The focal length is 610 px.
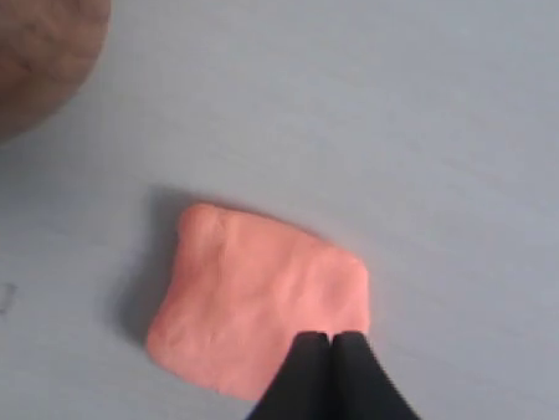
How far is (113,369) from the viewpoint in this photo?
0.183 meters

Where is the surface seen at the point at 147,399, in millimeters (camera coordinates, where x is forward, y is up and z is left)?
(184, -55, 38)

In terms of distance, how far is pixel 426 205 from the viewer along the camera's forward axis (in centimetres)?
16.7

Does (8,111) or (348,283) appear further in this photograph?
(348,283)

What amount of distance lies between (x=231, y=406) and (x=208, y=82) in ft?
0.306

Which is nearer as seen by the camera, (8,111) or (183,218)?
(8,111)

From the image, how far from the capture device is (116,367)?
7.18 inches

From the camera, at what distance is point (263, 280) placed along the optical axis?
0.164 metres

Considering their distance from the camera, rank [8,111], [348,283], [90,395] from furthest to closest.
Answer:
[90,395], [348,283], [8,111]

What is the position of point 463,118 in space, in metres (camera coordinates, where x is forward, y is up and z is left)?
(0.163, 0.025, -0.050)

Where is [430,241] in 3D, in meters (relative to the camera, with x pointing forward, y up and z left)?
(0.169, -0.009, -0.042)

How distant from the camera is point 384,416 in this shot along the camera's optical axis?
85mm

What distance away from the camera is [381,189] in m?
0.167

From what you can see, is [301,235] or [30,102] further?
[301,235]

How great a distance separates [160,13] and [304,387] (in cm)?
11.0

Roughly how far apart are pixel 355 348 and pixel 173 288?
75 millimetres

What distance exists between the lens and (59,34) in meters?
0.121

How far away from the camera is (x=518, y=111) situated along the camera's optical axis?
0.529ft

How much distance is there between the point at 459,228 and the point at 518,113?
0.114ft

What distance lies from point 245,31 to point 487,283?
0.096m

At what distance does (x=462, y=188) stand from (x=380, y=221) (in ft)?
0.080

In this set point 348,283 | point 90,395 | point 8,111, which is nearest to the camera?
point 8,111

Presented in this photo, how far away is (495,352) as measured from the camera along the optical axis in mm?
173
